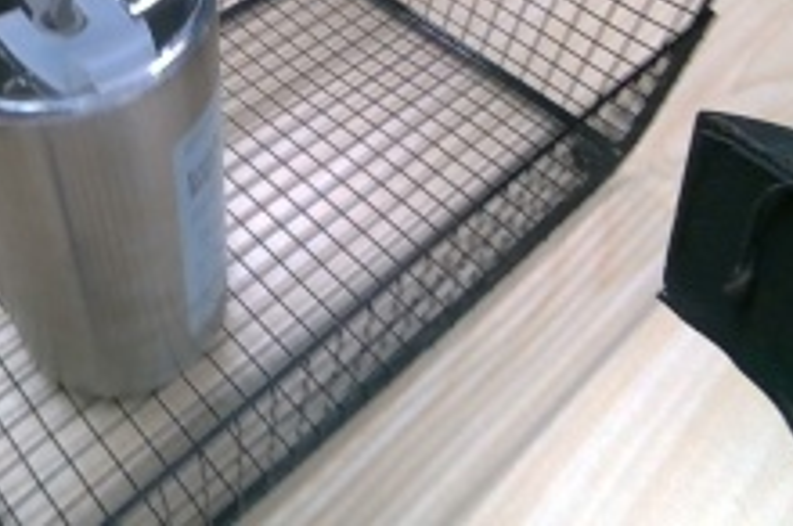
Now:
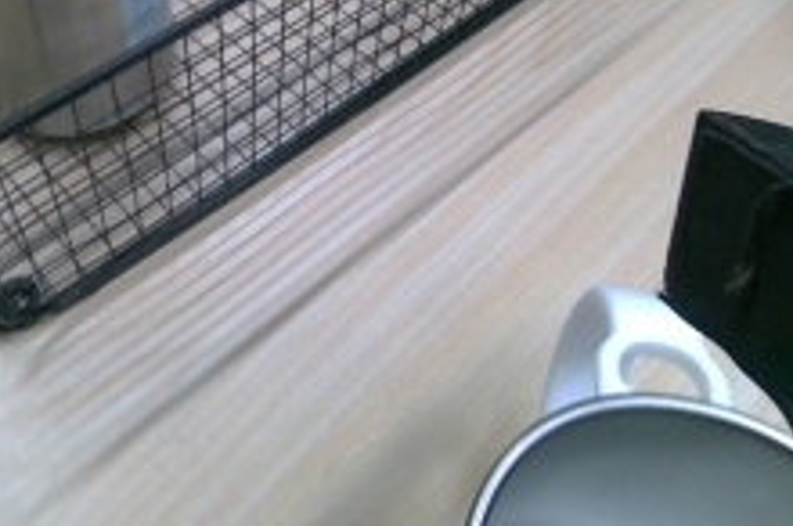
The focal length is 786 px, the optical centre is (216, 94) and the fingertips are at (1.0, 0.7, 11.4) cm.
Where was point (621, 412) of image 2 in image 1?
out of view
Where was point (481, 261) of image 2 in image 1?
out of view
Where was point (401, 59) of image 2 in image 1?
[460, 287]
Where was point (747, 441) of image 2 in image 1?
out of view
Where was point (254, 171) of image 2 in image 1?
[316, 433]
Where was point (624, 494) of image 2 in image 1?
out of view
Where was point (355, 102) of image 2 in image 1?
[414, 344]
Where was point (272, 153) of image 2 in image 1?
[334, 410]
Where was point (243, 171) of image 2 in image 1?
[305, 434]
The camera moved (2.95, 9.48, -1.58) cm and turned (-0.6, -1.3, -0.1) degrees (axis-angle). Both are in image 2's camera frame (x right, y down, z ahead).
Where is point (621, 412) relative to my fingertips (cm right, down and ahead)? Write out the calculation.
Same point in image 1: out of view, so can't triangulate
Estimated depth ≈ 15.0 cm
Right of the camera = (x - centre x) * depth / focal length = (621 - 216) * 15.0 / 786 = 7.7 cm
Down from the camera = (y - centre y) * depth / focal length = (412 - 94) * 15.0 / 786 = 6.1 cm
Offset = (right, down, depth) - fingertips = (7.7, 6.1, 15.0) - (1.0, 0.7, 11.4) = (6.7, 5.4, 3.6) cm
Between the fingers? no
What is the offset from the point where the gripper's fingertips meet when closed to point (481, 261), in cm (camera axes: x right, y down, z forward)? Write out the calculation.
Same point in image 1: out of view, so can't triangulate
Estimated depth ≈ 28.5 cm
Right of the camera = (x - centre x) * depth / focal length = (481 - 216) * 28.5 / 786 = 9.6 cm
Down from the camera = (y - centre y) * depth / focal length = (261 - 94) * 28.5 / 786 = 6.1 cm
Offset = (right, down, depth) - fingertips = (9.6, 6.1, 28.5) - (1.0, 0.7, 11.4) = (8.6, 5.4, 17.1) cm
Between the fingers? no
